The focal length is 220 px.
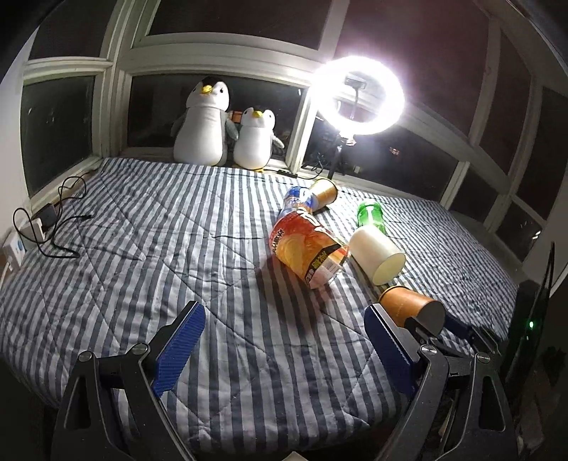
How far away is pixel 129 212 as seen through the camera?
345mm

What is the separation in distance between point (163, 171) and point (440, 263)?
78.9 centimetres

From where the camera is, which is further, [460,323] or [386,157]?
[386,157]

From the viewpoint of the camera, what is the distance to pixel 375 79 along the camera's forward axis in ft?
1.722

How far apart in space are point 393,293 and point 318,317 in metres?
0.108

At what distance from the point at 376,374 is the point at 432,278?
0.312 m

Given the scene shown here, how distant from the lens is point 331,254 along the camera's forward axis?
0.896ft

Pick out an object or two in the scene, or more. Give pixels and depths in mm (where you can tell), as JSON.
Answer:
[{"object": "ring light", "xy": [359, 96]}, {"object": "striped quilt", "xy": [160, 241], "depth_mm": 311}]

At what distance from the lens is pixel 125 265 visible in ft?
0.831

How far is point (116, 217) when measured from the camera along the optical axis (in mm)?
324

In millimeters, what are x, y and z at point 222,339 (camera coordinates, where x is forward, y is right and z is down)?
(218, -70, 108)

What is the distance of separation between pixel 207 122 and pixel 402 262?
1.976 ft

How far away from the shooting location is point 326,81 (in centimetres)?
48.8

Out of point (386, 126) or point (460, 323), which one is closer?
point (460, 323)

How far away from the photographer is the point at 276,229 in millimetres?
316

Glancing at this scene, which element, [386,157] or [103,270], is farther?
[386,157]

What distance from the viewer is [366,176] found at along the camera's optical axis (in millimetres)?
875

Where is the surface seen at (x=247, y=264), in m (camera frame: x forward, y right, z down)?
(0.324, -0.057, 0.035)
